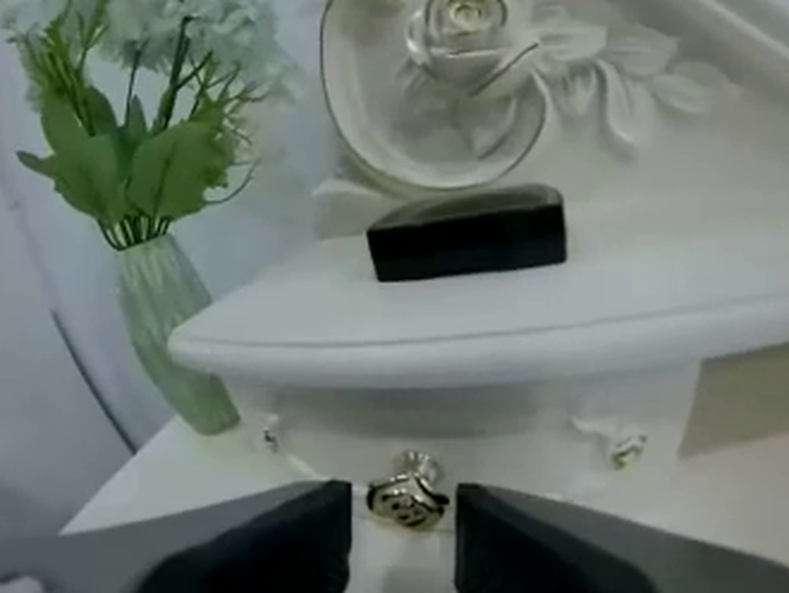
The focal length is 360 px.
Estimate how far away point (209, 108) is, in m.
0.162
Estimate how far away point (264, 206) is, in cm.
27.6
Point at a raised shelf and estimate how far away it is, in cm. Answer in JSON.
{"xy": [716, 295], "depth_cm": 7.7}
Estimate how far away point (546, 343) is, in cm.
8.1
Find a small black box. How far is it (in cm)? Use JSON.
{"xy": [465, 235], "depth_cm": 11.7}
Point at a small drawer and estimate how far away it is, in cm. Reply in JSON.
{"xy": [522, 412], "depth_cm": 9.9}
